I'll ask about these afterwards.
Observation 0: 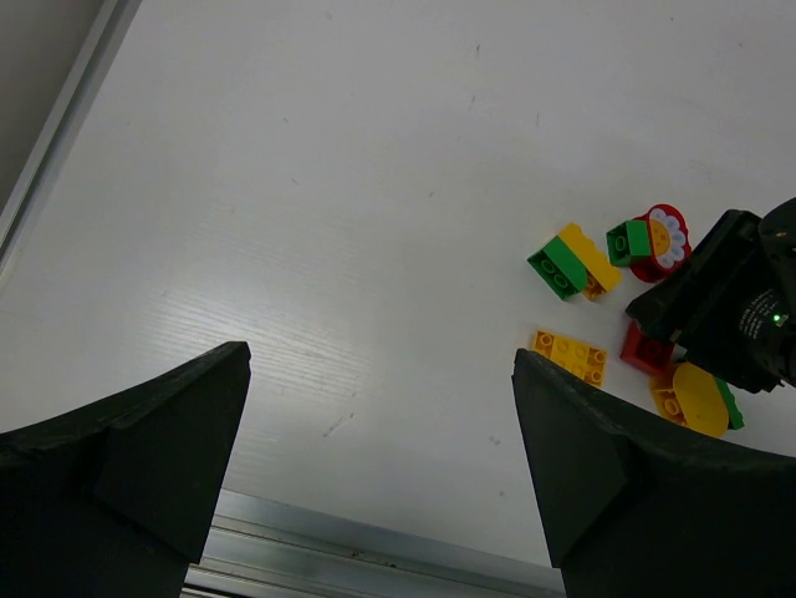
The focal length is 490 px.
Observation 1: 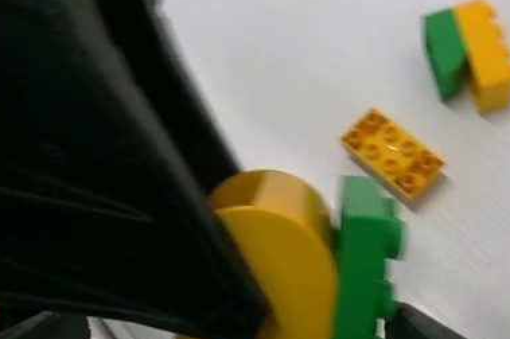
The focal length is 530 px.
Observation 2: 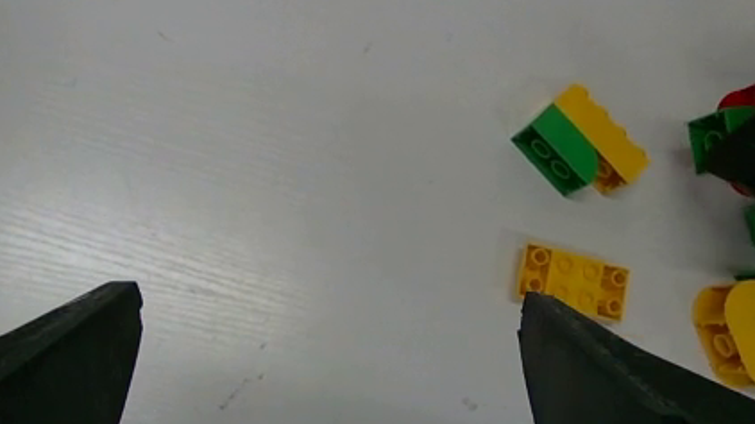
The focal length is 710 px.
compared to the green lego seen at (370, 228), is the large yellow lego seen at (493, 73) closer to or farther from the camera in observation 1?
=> farther
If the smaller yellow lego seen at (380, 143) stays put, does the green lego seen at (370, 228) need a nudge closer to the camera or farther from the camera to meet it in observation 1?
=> farther
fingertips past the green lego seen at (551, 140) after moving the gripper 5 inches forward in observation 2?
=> no
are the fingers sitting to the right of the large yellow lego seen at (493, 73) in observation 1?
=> no
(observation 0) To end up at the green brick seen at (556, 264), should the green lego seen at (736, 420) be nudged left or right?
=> left
